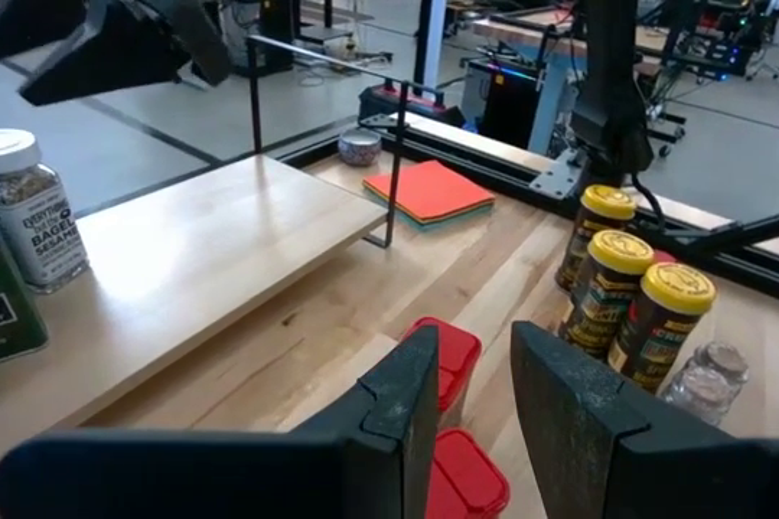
Sweeping your gaze up the frame from its lower edge, which would you notice first, the white-lidded jar at pixel (15, 196) or the green-lidded jar at pixel (6, 333)? Format: JSON
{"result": "the green-lidded jar"}
With col = int(2 * x / width), which index would the green-lidded jar at pixel (6, 333) get, column 0 or column 1? Format: JSON
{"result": "column 0"}
In normalised coordinates running from -1 at the right edge to +1 at the left edge, is the white-lidded jar at pixel (15, 196)'s horizontal coordinate positive or negative? Format: JSON
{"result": "positive"}
